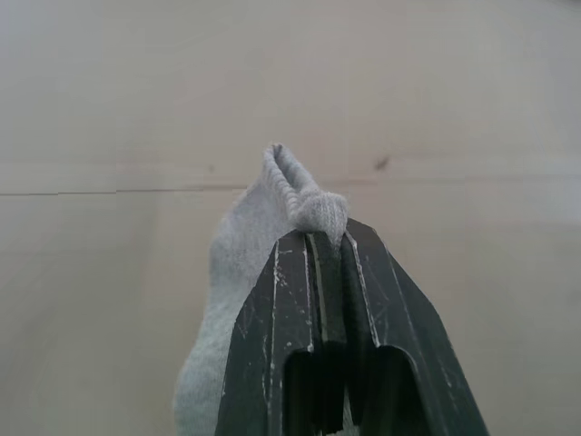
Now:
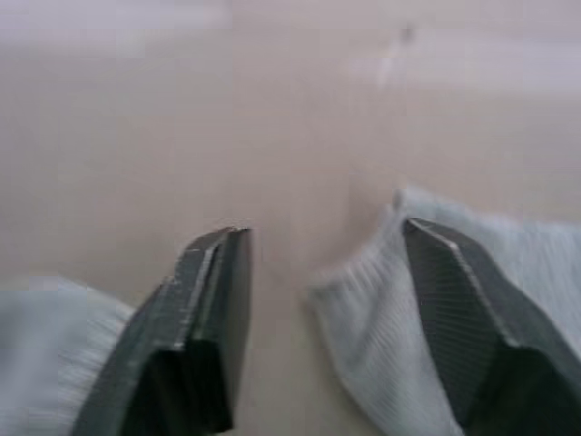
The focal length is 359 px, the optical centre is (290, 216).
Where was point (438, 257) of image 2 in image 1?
on the gripper
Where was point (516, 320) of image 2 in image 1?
on the gripper
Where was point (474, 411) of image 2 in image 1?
on the gripper
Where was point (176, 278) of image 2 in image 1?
on the gripper
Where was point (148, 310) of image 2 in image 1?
on the gripper
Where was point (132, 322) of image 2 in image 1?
on the gripper
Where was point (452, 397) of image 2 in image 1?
on the gripper
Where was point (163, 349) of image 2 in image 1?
on the gripper
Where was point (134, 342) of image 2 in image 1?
on the gripper
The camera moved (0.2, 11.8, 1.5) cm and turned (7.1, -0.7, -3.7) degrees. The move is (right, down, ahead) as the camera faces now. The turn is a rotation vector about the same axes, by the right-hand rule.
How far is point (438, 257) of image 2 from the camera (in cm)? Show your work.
In image 1: it moves with the camera, so can't triangulate
Estimated depth ≈ 7.7 cm
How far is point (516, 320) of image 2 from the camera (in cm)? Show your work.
In image 1: it moves with the camera, so can't triangulate
Estimated depth ≈ 5.9 cm
